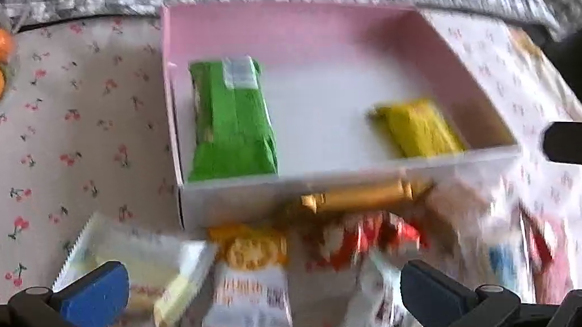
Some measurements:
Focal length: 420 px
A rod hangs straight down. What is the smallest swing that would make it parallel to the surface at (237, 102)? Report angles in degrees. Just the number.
86
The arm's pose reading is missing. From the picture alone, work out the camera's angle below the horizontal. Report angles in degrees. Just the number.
51
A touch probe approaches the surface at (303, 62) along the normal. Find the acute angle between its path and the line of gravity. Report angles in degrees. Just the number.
1
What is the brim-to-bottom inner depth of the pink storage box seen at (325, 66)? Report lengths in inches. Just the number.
1.8
